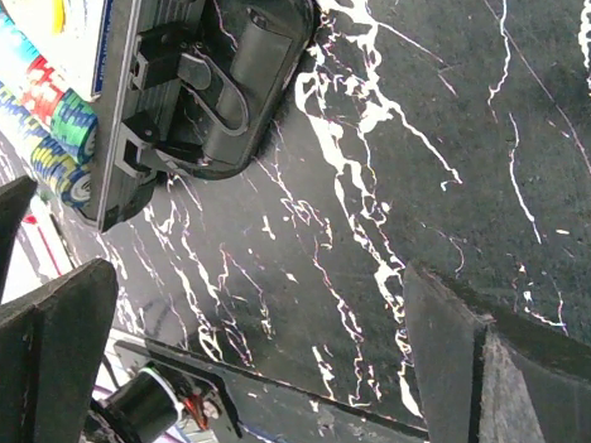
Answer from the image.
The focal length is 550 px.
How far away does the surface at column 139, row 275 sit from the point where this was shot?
493 mm

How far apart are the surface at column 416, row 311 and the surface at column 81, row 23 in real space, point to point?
206 mm

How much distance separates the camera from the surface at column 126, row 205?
366 mm

